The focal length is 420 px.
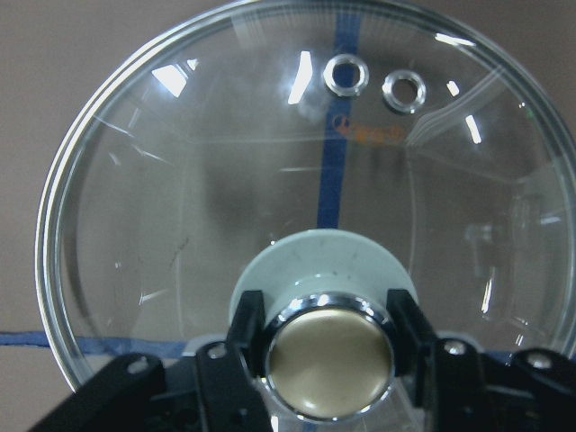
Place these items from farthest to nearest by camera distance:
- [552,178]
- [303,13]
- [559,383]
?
[552,178] → [303,13] → [559,383]

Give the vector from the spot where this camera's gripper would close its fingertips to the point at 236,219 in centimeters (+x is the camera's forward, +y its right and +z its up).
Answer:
(3.6, -3.9, 3.7)

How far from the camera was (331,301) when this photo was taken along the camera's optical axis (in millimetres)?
121

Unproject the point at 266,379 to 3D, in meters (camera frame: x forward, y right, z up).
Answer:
(0.099, -0.007, -0.039)

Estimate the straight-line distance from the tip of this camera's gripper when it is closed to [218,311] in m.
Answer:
0.073

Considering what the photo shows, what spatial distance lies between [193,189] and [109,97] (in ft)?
0.170

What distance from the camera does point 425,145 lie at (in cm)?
18.7

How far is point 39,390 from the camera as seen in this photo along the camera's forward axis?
8.61 inches

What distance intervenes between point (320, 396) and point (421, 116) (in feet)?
0.403

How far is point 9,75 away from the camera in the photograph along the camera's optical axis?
7.03 inches

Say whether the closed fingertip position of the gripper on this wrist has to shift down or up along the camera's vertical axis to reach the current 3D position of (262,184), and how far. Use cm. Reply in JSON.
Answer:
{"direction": "up", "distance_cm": 5.2}

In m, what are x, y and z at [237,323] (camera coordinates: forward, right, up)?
(0.124, -0.017, -0.032)

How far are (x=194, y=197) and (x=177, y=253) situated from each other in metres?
0.030

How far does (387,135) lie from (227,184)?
75 millimetres

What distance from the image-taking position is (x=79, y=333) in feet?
0.688

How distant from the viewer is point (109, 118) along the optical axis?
17.8cm

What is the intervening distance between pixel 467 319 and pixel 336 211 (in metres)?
0.086

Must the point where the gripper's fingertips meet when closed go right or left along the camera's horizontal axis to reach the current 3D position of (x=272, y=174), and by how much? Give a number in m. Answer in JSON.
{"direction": "left", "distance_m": 0.022}

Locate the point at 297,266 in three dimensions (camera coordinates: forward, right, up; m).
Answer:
(0.142, 0.001, -0.018)

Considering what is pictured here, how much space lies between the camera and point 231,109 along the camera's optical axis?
17.9 centimetres

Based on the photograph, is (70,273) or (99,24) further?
(70,273)

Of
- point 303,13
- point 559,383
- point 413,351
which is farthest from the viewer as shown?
point 303,13

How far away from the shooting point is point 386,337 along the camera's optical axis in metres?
0.123

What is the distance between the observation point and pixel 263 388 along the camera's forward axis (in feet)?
0.287

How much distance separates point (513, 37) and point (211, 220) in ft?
0.511

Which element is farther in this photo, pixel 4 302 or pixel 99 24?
pixel 4 302

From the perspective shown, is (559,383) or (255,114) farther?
(255,114)
